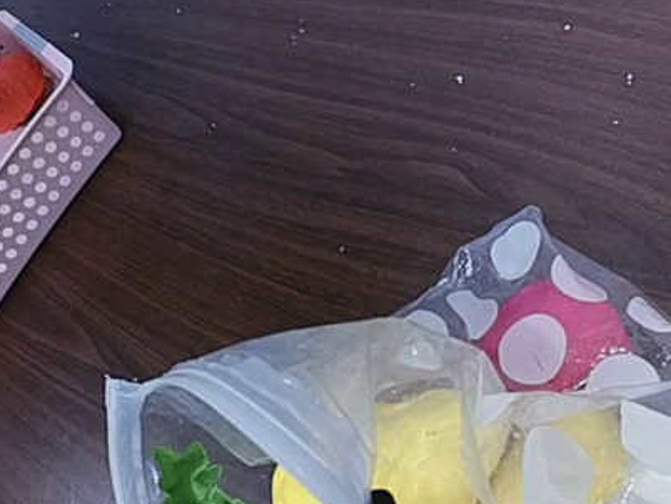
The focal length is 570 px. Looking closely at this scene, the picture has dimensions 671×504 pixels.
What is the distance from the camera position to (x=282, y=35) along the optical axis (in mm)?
420

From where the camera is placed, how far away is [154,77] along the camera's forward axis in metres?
0.454

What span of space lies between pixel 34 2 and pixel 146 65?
0.294 m

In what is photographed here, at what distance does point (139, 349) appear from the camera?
36.2 cm

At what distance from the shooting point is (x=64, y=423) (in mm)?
362

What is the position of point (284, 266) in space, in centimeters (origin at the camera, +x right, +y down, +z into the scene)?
(-3.1, 0.9, 34.8)

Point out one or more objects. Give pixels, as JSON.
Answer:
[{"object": "zipper", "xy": [254, 398]}]

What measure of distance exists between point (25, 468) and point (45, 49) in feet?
1.052

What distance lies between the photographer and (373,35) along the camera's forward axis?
39.1 cm

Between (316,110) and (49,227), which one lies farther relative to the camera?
(49,227)

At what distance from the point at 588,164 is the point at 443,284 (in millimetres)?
112

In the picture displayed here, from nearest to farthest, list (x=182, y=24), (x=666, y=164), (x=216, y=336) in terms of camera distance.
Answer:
1. (x=666, y=164)
2. (x=216, y=336)
3. (x=182, y=24)

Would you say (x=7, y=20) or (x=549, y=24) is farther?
(x=7, y=20)

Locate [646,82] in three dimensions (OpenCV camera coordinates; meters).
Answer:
(0.197, -0.105, 0.310)

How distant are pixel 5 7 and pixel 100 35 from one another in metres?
0.265

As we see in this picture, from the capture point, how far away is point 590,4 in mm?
343

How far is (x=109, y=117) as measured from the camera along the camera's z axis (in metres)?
0.454

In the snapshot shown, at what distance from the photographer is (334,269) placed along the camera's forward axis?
336mm
